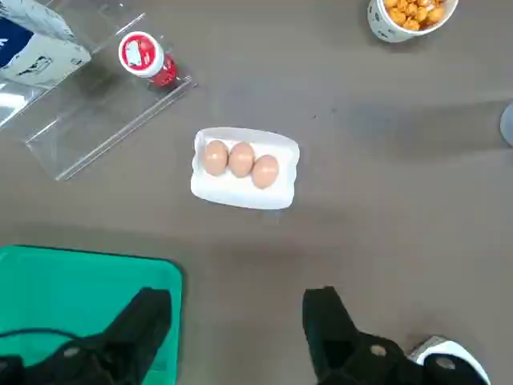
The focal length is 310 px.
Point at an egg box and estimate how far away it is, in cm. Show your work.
Position in the image: (244, 170)
Opposite edges: (192, 160), (295, 174)
Size in pixels = sqrt((295 - 192)**2 + (174 - 160)**2) = 104 px
True size ~ 17.5 cm
Distance from the camera = focal length * true size / size in pixels = 310 * 17.5 / 104 = 52.2 cm
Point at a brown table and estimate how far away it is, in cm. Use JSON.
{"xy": [377, 225], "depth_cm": 55.8}
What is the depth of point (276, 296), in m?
0.576
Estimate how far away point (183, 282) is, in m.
0.571
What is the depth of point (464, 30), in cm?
50.6
